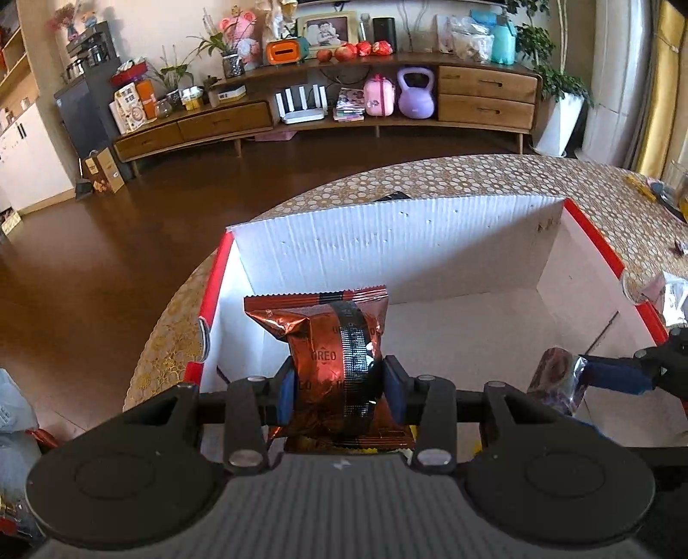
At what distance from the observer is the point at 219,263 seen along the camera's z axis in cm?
20.2

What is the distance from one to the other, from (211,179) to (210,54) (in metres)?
0.78

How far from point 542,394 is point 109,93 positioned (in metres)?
2.47

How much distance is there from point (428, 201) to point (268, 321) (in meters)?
0.14

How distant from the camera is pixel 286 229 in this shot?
23.2 centimetres

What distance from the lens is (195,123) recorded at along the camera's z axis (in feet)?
4.93

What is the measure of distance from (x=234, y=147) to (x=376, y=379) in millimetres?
2018

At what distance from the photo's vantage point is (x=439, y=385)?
10.0 centimetres

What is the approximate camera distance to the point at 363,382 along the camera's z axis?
0.14m

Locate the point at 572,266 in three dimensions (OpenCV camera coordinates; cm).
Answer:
(19.1, -1.7, 21.5)

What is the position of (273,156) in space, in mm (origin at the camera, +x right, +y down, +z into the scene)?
(-369, -717, 1649)

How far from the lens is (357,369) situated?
13.8cm

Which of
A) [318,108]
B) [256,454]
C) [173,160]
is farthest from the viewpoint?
[173,160]

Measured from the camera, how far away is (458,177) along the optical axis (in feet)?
1.42

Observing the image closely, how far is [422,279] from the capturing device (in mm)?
272

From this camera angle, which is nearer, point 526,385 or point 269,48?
point 526,385

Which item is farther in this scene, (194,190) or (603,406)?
(194,190)

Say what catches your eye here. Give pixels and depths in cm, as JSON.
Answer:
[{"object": "copper-red Oreo packet", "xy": [335, 344], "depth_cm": 14.0}, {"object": "long low sideboard", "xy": [487, 110], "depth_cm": 127.4}]
